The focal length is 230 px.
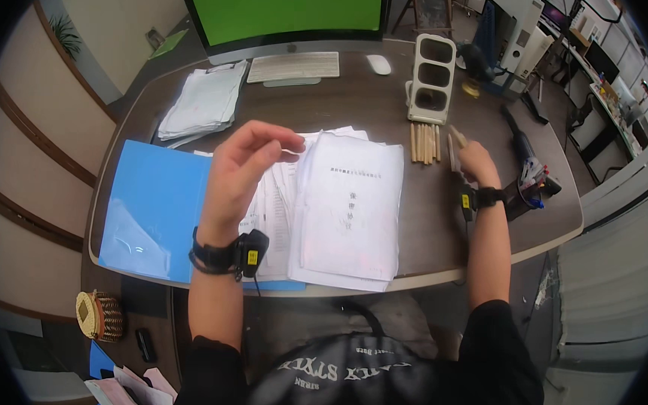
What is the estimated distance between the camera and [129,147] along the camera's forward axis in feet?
1.36

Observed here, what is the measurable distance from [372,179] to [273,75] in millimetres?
450

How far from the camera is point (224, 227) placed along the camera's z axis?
0.840 feet

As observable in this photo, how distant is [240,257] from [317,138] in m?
0.31

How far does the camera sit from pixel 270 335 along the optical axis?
0.52 m

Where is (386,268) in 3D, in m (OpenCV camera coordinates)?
(0.116, 0.123, 0.407)

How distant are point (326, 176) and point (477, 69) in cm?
61.3

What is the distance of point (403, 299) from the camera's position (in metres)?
0.54

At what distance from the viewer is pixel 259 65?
2.127 ft

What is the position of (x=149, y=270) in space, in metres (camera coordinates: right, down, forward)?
(-0.385, 0.149, 0.388)

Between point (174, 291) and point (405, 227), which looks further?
point (174, 291)

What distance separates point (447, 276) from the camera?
1.432 feet

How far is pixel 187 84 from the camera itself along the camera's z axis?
0.64 metres

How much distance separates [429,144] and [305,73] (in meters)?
0.41

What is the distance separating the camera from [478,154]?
36.9 cm

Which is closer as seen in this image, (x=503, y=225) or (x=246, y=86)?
(x=503, y=225)

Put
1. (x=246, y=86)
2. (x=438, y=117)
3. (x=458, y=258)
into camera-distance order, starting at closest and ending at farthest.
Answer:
(x=458, y=258), (x=438, y=117), (x=246, y=86)

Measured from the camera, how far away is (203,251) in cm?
26.2

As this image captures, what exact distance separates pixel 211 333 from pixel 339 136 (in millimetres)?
465

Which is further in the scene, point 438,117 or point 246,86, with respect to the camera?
point 246,86

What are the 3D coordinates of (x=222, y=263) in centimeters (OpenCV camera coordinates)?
(-13.1, 7.8, 27.5)

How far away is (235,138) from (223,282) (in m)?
0.19

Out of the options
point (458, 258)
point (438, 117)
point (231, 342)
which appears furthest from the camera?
point (438, 117)
